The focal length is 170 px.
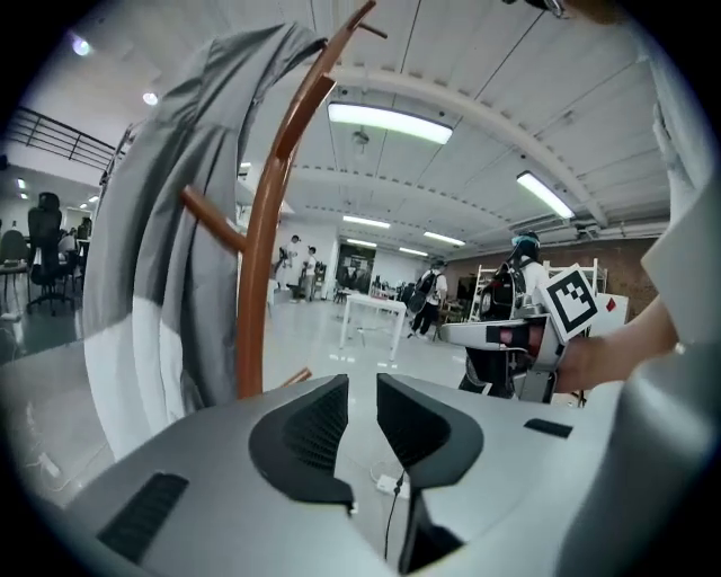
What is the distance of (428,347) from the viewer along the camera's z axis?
303.2 centimetres

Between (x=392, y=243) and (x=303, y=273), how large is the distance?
2806 millimetres

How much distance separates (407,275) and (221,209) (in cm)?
524.5

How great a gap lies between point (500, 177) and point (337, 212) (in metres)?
4.00

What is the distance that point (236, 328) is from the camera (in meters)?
0.18

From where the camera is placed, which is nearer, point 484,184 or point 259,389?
point 259,389

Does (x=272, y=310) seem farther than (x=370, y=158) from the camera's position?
Yes

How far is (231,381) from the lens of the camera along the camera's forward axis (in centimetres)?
17.3

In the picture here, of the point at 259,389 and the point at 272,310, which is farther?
the point at 272,310

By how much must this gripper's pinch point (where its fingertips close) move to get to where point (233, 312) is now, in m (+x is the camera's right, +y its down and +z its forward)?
(-0.152, -0.027, 0.063)

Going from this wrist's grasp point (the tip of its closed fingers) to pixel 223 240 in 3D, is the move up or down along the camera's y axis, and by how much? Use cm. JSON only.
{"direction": "up", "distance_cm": 10.5}

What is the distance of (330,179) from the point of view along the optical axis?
9.330 feet

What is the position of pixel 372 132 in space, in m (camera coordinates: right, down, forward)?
(0.192, -2.043, 1.741)

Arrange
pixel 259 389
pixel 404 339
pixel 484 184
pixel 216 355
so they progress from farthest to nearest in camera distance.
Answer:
1. pixel 404 339
2. pixel 484 184
3. pixel 259 389
4. pixel 216 355

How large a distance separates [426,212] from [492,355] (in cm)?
429.2

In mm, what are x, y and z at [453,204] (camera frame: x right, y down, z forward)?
(1955, -1746, 3004)

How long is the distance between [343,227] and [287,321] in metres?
3.18

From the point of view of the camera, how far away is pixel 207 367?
14.5 centimetres

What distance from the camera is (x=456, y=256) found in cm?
488.9

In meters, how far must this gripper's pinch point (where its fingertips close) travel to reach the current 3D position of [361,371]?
1.99

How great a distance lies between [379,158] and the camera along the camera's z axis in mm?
2262

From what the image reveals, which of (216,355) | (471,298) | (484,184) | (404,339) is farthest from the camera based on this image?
(471,298)

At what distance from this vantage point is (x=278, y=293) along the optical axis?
175.20 inches

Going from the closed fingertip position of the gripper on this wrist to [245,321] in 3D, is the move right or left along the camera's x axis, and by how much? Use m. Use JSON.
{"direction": "left", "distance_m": 0.132}

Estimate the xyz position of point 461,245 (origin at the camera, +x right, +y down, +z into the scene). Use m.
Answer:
(3.123, -1.354, 4.594)

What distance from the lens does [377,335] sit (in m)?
3.34

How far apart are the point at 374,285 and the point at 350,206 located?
2.36m
